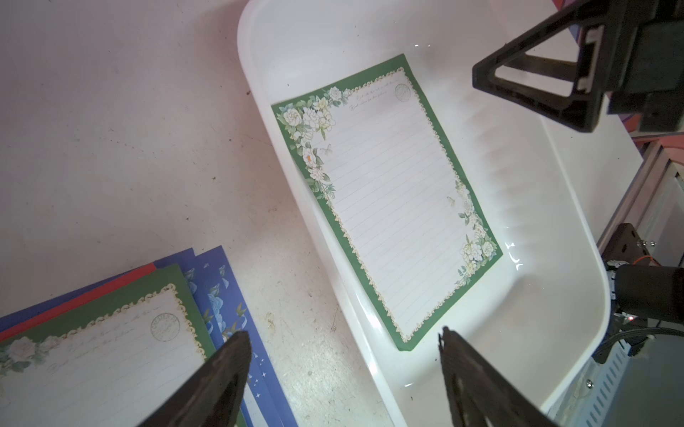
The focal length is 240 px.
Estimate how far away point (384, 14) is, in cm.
21.6
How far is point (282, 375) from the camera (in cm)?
19.7
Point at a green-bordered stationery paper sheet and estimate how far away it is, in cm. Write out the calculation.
Location: (371, 150)
Endpoints: (335, 82), (452, 304)
Apparent size = √((452 - 335)² + (304 - 82)²) = 251 px
Physical size ≈ 24.8 cm
Depth = focal length · physical size / apparent size = 240 · 24.8 / 251 = 23.7 cm
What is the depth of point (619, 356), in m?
0.324
